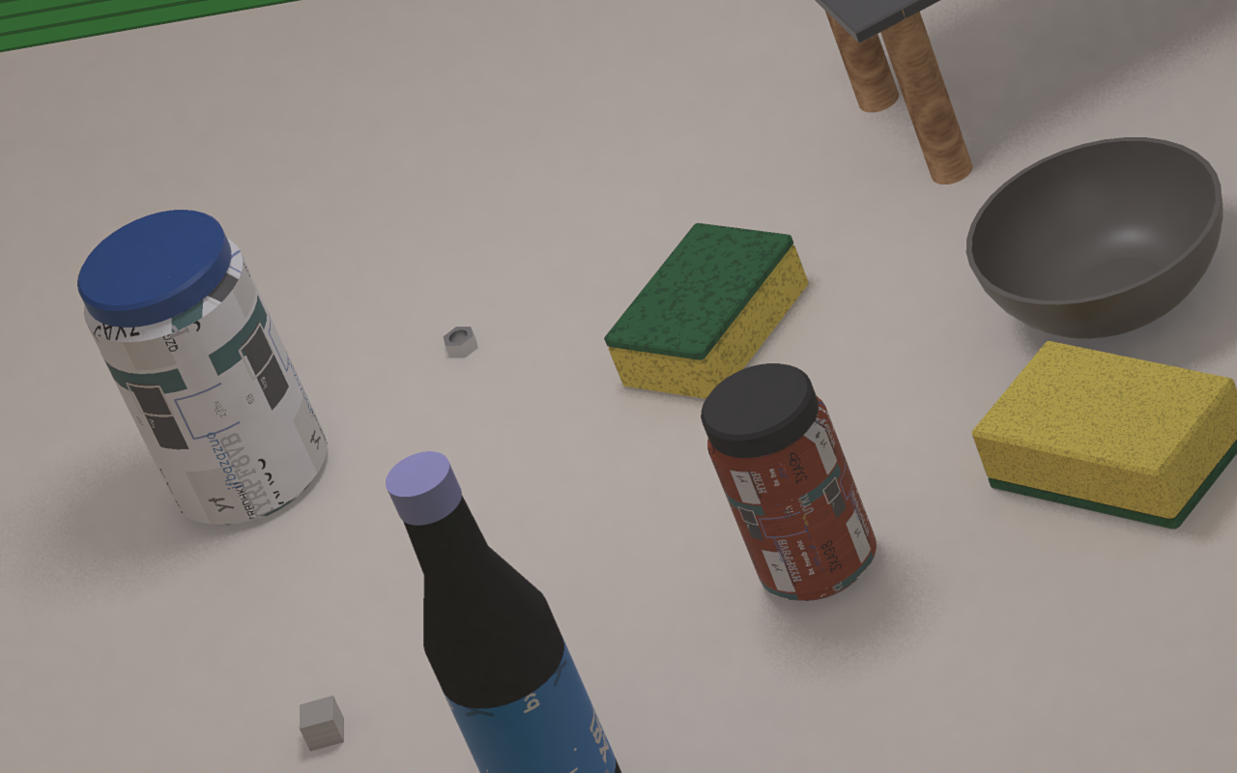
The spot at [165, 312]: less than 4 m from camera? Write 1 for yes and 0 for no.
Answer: 1
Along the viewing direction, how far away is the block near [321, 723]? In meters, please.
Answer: approx. 2.40 m
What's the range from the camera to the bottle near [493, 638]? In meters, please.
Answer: approx. 2.19 m
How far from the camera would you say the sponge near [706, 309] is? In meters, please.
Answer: approx. 2.53 m
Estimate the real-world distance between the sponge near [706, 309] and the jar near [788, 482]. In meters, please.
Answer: approx. 0.22 m
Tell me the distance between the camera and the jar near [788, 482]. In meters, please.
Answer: approx. 2.33 m
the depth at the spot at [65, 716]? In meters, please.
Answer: approx. 2.50 m
